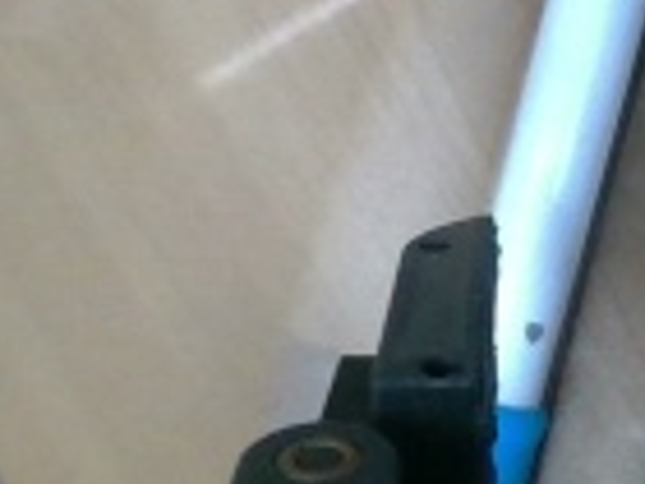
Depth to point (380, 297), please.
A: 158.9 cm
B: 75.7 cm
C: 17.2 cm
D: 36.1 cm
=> C: 17.2 cm
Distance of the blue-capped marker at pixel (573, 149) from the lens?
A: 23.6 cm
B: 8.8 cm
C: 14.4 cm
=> C: 14.4 cm
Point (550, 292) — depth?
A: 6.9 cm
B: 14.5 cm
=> B: 14.5 cm
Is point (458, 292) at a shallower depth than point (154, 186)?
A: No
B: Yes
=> B: Yes
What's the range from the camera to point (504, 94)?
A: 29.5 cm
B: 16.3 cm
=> B: 16.3 cm
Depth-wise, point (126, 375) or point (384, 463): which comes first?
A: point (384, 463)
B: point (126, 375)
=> A: point (384, 463)
